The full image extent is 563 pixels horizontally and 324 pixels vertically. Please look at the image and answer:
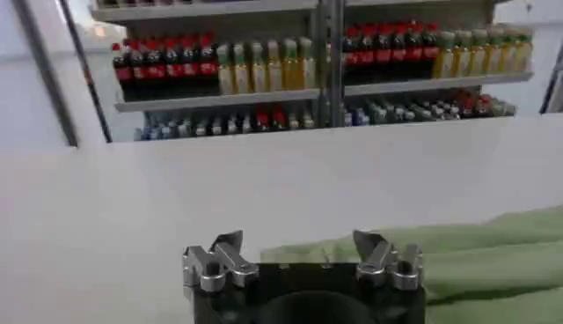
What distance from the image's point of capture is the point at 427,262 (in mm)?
268

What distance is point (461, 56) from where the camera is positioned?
1274mm

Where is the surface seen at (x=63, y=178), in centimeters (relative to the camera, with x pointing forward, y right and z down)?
(47.6, -36.1, 2.1)

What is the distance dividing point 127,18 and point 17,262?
3.663 ft

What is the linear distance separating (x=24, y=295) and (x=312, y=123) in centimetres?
118.4

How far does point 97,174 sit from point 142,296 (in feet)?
1.007

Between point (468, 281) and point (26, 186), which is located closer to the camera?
point (468, 281)

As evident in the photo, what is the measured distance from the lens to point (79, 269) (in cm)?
29.2

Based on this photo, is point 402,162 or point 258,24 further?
point 258,24

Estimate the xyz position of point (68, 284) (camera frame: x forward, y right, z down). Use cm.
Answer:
(27.5, -20.5, 11.4)

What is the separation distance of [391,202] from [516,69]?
1.417 m

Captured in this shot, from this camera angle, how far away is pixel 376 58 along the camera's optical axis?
1.266m

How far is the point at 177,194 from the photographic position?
16.37 inches

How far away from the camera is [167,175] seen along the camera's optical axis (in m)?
0.467

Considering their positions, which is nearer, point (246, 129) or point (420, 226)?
point (420, 226)

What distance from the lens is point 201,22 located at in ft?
4.585

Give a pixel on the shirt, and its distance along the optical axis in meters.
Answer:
(475,254), 0.275 meters

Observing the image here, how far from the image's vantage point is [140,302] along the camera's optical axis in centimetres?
25.4
